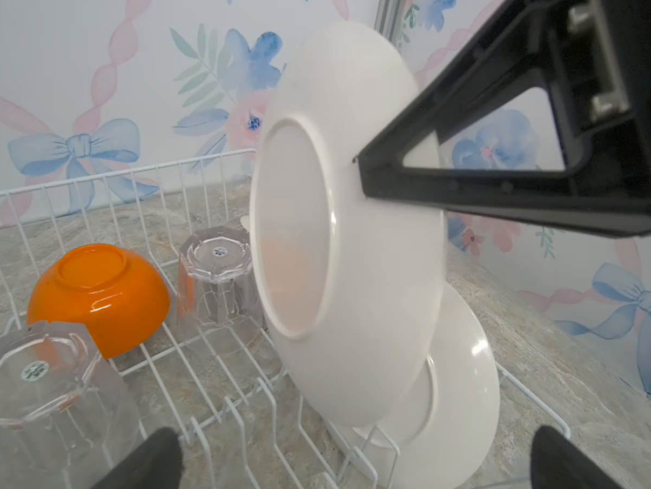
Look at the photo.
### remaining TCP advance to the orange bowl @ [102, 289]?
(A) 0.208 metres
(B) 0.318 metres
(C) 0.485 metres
A

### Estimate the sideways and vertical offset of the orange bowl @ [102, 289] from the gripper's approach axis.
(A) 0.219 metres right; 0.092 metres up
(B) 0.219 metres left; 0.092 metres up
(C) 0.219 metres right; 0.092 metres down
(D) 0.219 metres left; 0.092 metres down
D

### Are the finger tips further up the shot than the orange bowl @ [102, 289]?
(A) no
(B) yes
A

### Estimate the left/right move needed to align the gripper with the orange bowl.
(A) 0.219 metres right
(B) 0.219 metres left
B

